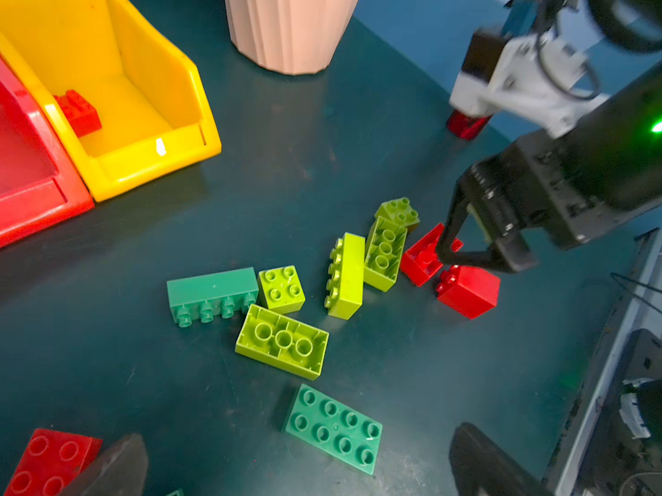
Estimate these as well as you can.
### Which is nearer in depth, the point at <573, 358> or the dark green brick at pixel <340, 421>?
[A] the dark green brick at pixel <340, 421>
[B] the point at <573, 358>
[A] the dark green brick at pixel <340, 421>

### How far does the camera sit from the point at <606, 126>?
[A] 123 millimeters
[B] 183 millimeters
[B] 183 millimeters

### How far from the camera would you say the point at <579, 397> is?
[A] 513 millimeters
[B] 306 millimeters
[B] 306 millimeters

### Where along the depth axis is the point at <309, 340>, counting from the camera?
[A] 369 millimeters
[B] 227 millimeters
[B] 227 millimeters

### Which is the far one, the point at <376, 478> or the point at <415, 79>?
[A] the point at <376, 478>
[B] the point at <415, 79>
[B] the point at <415, 79>

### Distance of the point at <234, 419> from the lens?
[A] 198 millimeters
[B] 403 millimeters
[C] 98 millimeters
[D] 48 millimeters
[A] 198 millimeters

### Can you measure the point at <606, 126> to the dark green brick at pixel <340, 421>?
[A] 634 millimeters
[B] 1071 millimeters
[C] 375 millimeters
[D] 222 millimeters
[D] 222 millimeters

